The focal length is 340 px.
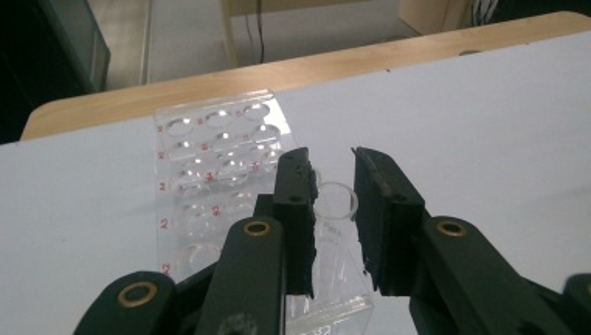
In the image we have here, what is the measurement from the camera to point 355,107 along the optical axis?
334 mm

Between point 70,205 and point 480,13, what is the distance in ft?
6.278

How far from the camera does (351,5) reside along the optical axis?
2317 millimetres

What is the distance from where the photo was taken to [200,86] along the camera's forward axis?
0.405 metres

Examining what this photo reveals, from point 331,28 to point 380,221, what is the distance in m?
2.152

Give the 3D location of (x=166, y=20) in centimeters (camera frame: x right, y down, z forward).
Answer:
(-86.2, -98.3, 225.5)

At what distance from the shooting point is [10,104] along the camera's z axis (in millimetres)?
1029

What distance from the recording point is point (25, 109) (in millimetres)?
1052

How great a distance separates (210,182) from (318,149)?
135mm

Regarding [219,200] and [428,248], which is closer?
[428,248]

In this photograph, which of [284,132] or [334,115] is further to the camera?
[334,115]

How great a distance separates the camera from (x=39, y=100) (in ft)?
3.641

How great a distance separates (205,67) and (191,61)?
0.123 metres

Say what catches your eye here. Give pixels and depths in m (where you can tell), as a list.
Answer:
- uncapped clear tube [334, 200]
- rack [208, 141]: 0.196 m

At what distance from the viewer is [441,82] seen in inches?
14.30

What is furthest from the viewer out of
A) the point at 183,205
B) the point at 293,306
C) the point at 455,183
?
the point at 455,183

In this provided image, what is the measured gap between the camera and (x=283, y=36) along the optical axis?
1.975 m

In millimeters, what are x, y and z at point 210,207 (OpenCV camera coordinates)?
(-41, 19, 163)
